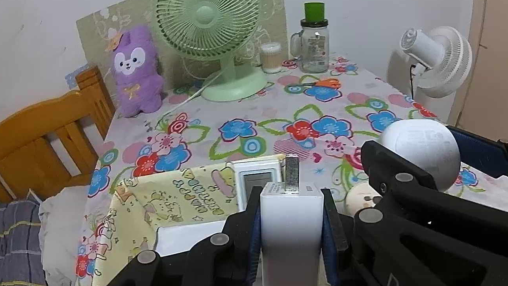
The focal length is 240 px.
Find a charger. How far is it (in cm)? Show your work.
Position in the image: (291, 208)
Edges: (260, 221), (322, 221)
Size in the image = 322 − 260 = 62 px
True size ≈ 2.5 cm
Distance = focal length × true size ÷ size in the image = 240 × 2.5 ÷ 62 = 9.7 cm
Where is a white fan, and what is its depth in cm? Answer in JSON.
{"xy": [444, 54], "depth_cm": 70.6}
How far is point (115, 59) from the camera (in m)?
0.466
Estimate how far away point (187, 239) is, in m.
0.257
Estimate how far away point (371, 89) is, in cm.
54.8
